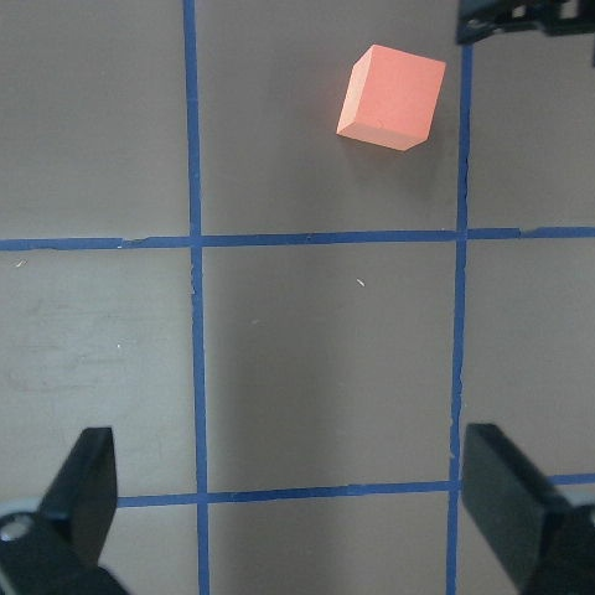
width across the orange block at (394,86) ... 7 centimeters
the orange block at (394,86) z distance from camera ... 44 centimeters
